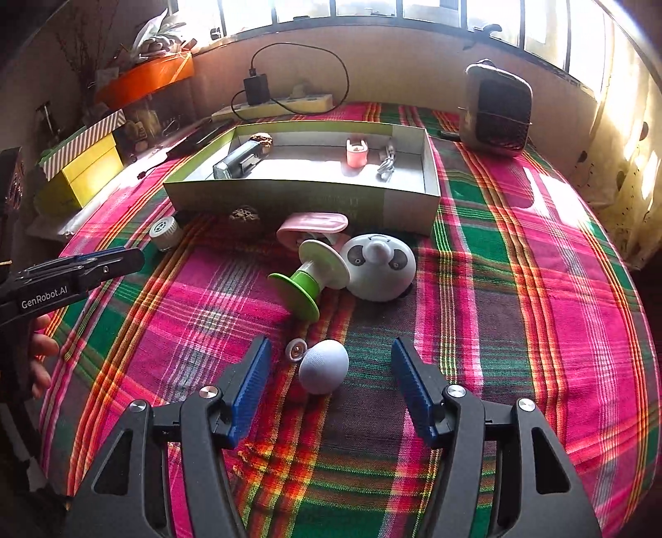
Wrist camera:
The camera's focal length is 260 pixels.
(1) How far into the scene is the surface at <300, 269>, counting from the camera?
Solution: 0.132 m.
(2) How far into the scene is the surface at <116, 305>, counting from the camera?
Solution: 0.152 m.
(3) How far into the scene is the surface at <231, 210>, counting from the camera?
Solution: 0.204 m.
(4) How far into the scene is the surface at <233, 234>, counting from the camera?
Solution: 0.190 m.
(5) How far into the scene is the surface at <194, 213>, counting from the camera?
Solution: 0.216 m.
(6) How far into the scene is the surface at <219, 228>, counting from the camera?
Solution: 0.197 m.
